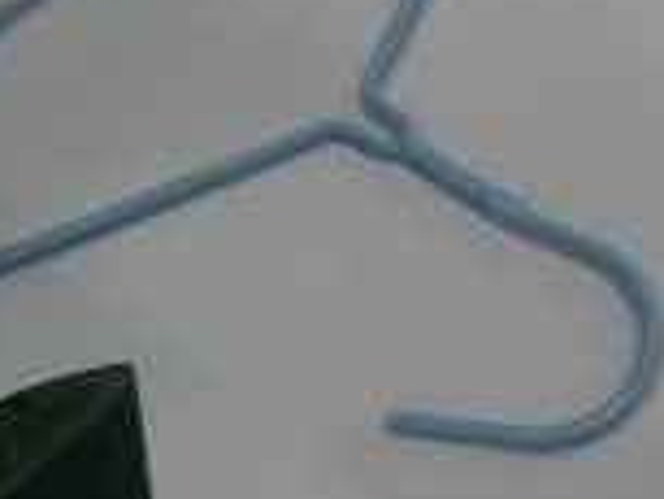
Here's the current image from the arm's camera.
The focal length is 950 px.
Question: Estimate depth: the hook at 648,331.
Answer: ~0.188m

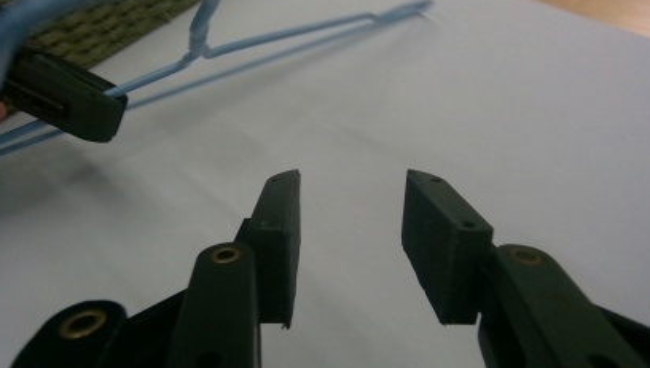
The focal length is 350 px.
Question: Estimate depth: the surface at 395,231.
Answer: ~0.197m

